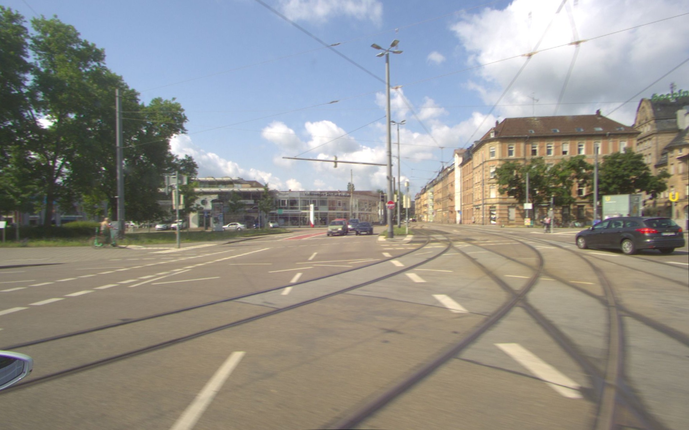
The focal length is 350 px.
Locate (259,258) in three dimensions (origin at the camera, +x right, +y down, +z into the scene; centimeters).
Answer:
(-327, 136, 1357)

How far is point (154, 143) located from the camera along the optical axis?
38.9 metres

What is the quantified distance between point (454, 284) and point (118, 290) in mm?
7286

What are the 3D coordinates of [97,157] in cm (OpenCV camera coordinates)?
(-2354, -583, 3351)

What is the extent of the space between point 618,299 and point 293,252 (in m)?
12.1

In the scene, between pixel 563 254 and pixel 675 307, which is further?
pixel 563 254

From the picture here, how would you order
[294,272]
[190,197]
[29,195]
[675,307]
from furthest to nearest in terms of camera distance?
[190,197]
[29,195]
[294,272]
[675,307]

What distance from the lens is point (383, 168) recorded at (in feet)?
86.6

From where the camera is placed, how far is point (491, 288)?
7.59 meters

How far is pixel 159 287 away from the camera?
7.81m

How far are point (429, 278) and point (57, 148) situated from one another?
3904 cm

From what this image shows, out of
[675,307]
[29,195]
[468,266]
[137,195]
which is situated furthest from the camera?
[137,195]

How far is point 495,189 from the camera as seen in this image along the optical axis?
57.8 metres

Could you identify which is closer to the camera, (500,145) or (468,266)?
(468,266)

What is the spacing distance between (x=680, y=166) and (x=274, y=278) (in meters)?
85.7

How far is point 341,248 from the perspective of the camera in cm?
1774

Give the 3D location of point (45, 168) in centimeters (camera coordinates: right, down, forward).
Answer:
(-3279, -561, 3863)

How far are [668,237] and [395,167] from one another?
1443 inches

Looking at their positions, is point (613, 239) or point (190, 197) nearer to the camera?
point (613, 239)

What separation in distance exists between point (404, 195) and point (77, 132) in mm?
29080

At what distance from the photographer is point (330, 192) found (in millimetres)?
78015

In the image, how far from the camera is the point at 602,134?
61372 mm

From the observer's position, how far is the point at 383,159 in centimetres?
2637
